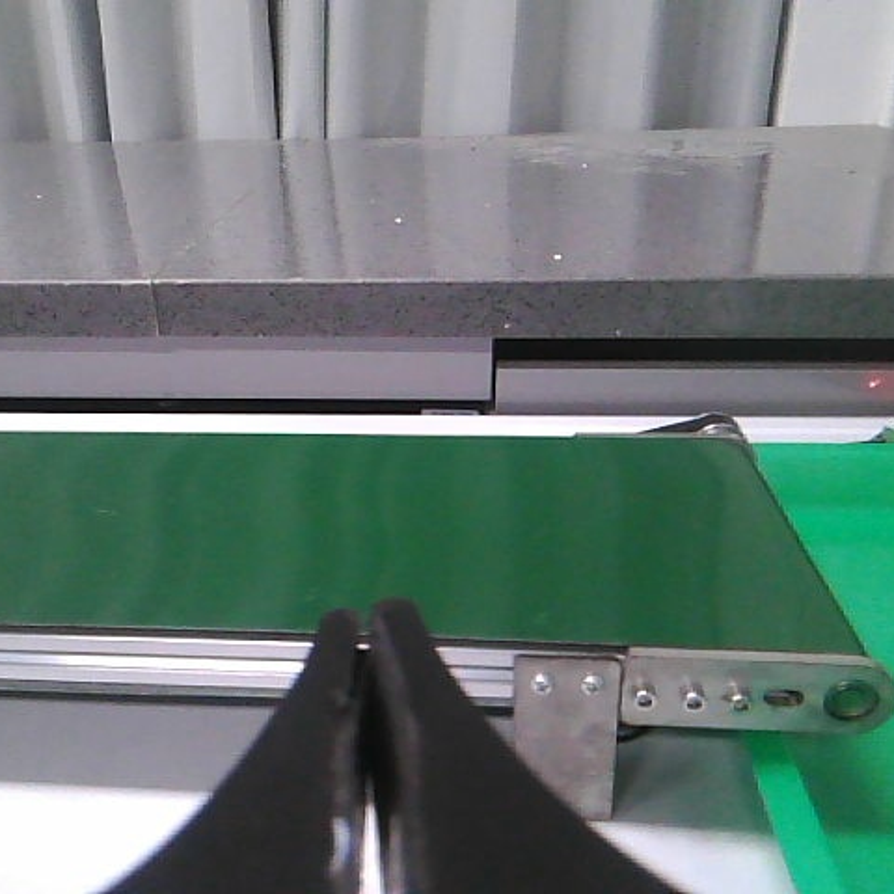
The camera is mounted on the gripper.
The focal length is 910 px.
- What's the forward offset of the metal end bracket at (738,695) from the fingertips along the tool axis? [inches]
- roughly 5.3 inches
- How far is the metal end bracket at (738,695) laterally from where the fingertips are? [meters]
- 0.113 meters to the right
